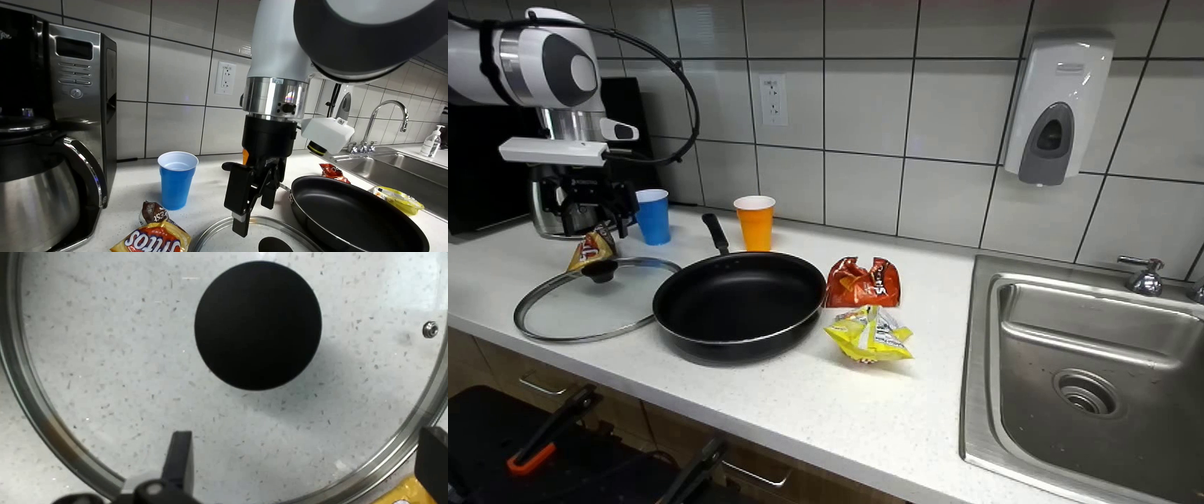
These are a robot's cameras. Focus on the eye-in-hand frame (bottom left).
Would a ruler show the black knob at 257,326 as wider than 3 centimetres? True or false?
True
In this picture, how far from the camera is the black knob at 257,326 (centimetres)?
18.2 centimetres or so.
